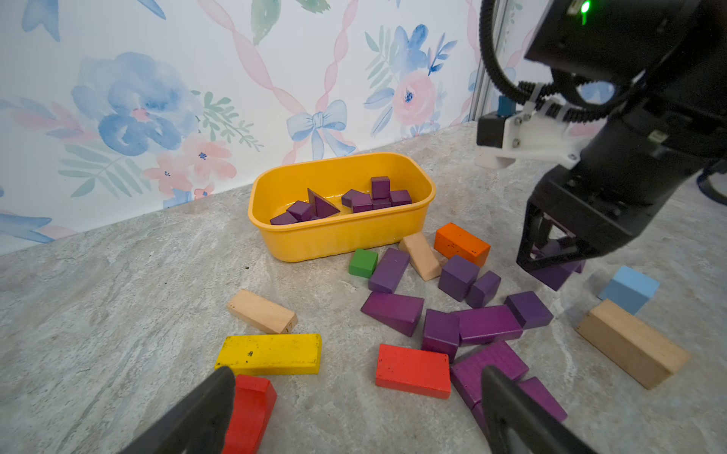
Lateral avoidance of the red block @ x=256, y=396: which direction should the gripper move?
Answer: right
If the yellow bin @ x=344, y=232 had to go to where the red block @ x=256, y=396 is, what would the move be in the camera's left/right, up/down and forward/back directions? (Unit: centimeters)
Answer: left: 6.2, then down: 11.7, then back: 11.6
Given the purple brick @ x=395, y=309, is the red block @ x=256, y=396 left or right of it in the image?
Answer: left
For reaching the purple brick @ x=395, y=309, does the red block @ x=256, y=396 go up or down in the picture?
Answer: up
Does pushing the gripper 9cm ahead make its fingertips undershoot the purple brick @ x=395, y=309?
Answer: Yes.
